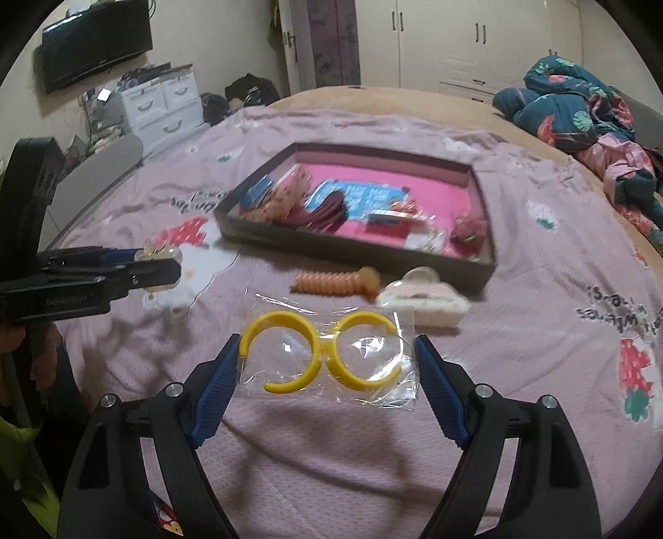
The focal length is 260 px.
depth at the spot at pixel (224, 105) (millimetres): 1463
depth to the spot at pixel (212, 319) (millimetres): 209
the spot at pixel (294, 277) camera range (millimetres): 228
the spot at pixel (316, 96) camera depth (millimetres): 1032
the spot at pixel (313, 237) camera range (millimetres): 236
